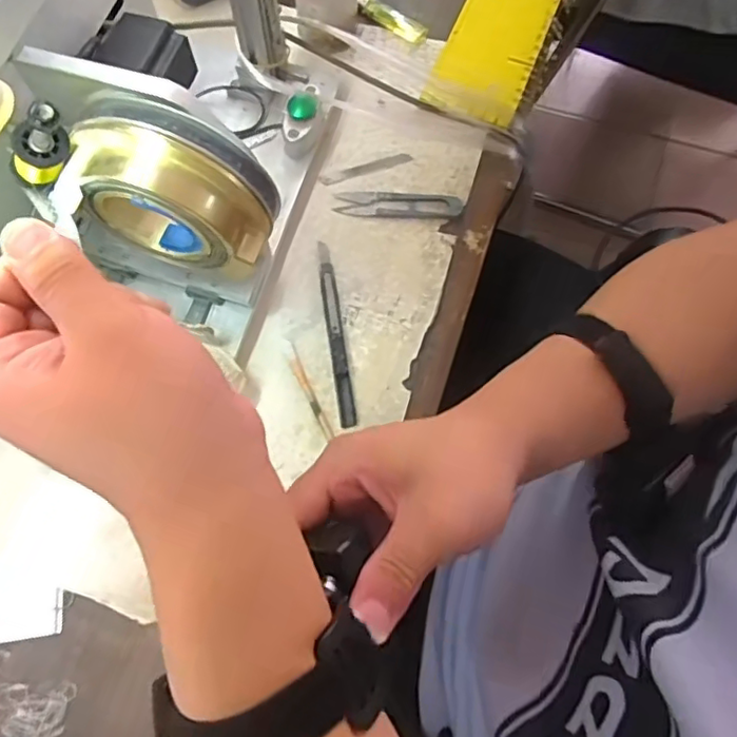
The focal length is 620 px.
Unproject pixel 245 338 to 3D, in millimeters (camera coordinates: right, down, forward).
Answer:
(-93, -26, 450)

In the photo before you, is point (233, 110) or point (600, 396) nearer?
point (600, 396)

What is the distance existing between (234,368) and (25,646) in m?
0.22

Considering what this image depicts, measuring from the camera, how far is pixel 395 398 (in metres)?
0.46

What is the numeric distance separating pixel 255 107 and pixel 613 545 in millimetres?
410

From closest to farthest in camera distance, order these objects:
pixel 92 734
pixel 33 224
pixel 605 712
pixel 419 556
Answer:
pixel 33 224 < pixel 419 556 < pixel 605 712 < pixel 92 734

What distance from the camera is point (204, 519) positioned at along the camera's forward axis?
0.716 feet

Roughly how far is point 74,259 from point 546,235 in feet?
3.65

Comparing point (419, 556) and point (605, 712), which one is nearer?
point (419, 556)

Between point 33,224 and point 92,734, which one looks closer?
point 33,224

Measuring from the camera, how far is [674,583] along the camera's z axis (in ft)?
1.12

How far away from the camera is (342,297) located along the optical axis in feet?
1.57

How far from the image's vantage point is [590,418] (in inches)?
13.93

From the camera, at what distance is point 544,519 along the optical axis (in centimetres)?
46.4

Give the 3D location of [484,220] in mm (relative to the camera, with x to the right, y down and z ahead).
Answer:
(91, -125, 503)

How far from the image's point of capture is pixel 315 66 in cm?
51.0

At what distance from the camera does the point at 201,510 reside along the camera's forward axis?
0.712ft

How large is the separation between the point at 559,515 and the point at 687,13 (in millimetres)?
704

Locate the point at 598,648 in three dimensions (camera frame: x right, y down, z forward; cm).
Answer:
(11.5, 13.9, 36.1)

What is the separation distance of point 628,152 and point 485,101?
0.95 metres

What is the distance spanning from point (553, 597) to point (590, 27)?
0.77 metres

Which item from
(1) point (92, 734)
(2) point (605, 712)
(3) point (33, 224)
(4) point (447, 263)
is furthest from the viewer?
(4) point (447, 263)

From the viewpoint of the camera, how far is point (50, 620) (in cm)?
40.9
